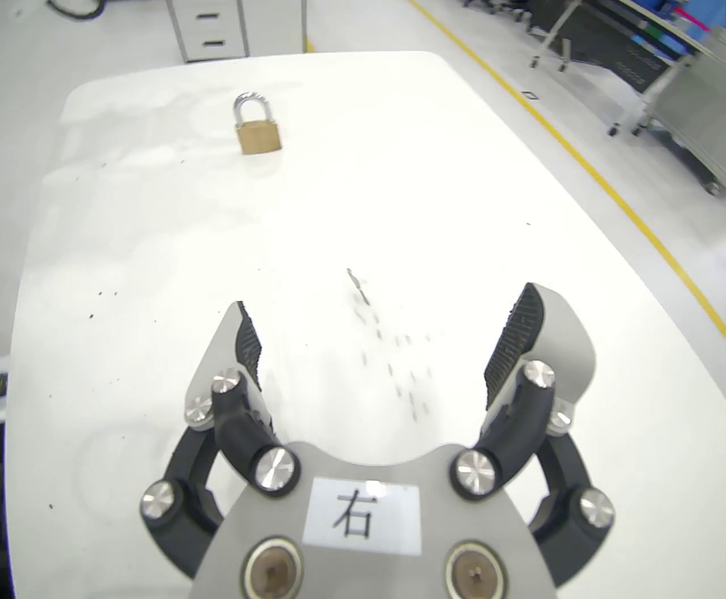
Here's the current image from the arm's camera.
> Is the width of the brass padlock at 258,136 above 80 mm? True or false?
False.
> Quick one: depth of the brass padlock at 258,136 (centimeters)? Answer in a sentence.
From where the picture was taken, the brass padlock at 258,136 is about 30.2 cm away.
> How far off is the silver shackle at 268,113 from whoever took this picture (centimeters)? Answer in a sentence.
Along the camera's viewing axis, the silver shackle at 268,113 is 29.5 cm out.
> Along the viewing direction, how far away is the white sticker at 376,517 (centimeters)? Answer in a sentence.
The depth of the white sticker at 376,517 is 4.9 cm.
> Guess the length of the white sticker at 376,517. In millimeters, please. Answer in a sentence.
Lengthwise, the white sticker at 376,517 comes in at around 22 mm.
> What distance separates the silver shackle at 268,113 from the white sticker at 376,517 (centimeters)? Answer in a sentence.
Measured in 3D, the distance from the silver shackle at 268,113 to the white sticker at 376,517 is 35.2 cm.
